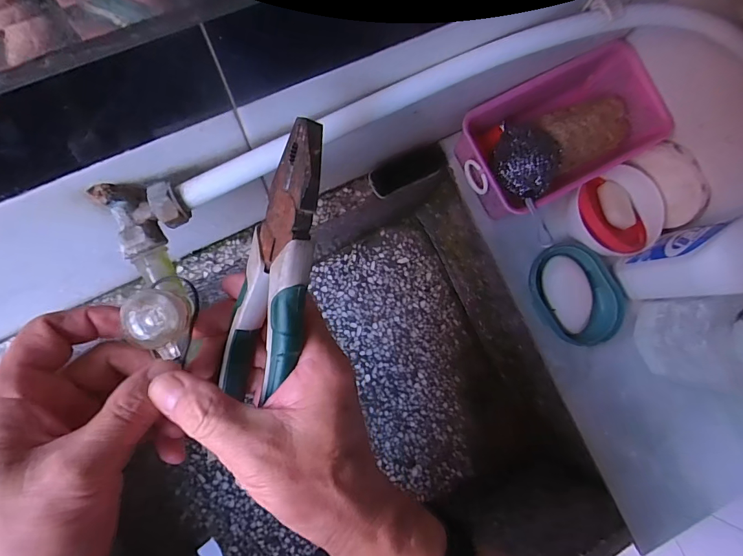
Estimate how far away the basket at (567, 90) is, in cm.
42.7
